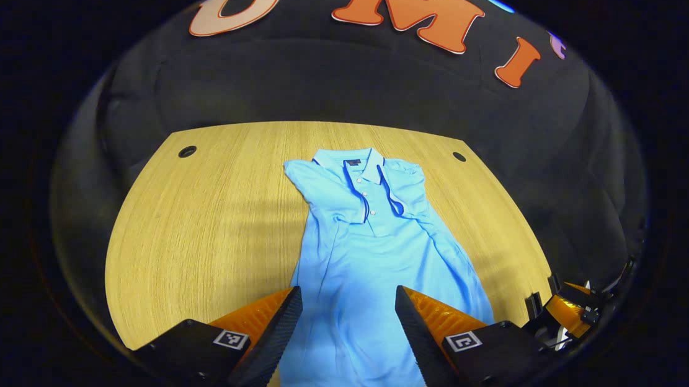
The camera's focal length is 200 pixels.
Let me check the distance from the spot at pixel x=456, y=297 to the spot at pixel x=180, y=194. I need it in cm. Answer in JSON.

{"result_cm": 59.6}

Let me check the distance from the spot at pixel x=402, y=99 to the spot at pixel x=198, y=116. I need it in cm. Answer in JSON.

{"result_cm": 66.1}

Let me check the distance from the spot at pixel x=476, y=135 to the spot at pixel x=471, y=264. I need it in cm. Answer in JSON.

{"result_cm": 68.2}

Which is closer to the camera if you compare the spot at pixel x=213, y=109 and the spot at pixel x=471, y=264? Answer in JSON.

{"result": "spot at pixel x=471, y=264"}

